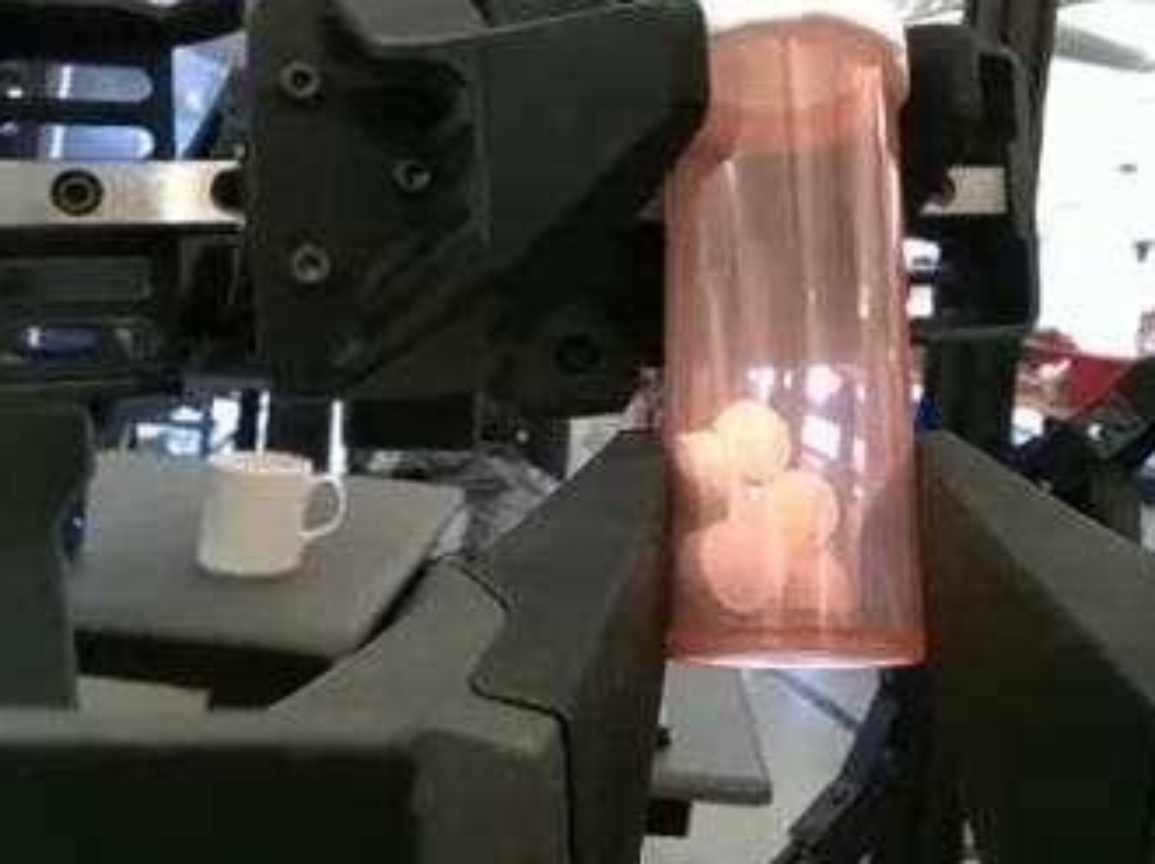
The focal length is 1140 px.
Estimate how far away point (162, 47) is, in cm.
16.9
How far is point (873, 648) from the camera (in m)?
0.091
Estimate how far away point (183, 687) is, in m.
0.799
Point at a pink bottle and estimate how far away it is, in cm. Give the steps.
Location: (782, 204)
Edge pixels: (784, 15), (795, 666)
Size in pixels = √((795 - 784)² + (666 - 15)²) = 651 px
Real size ≈ 6.1 cm
Distance = focal length × real size / size in pixels = 1140 × 6.1 / 651 = 10.7 cm
